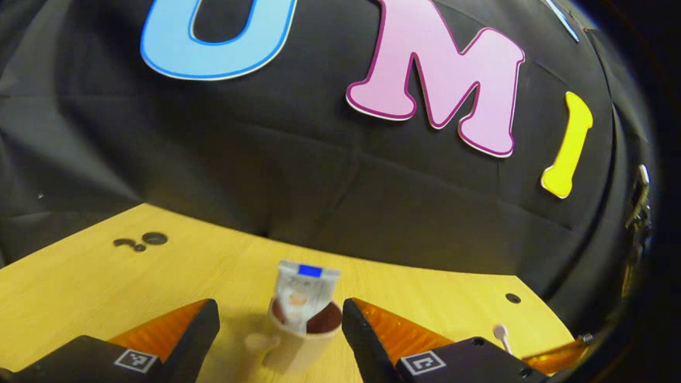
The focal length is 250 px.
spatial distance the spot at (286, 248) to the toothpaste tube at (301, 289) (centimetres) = 33.4
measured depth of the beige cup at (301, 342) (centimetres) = 17.3
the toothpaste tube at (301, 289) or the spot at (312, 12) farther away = spot at (312, 12)
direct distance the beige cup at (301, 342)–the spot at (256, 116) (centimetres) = 37.4
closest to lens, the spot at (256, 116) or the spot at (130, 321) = spot at (130, 321)
